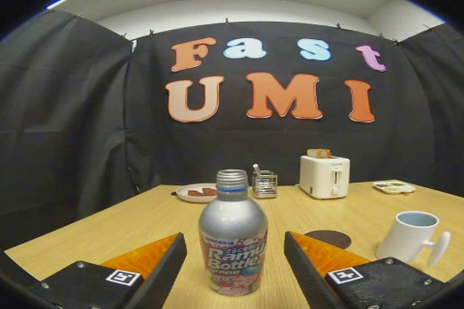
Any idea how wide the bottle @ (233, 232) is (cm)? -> 6.8 centimetres
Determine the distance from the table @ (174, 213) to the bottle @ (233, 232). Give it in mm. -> Straight line: 447 millimetres.
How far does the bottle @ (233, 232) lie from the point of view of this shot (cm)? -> About 17.8 centimetres.
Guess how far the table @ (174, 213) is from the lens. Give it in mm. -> It's about 582 millimetres away.
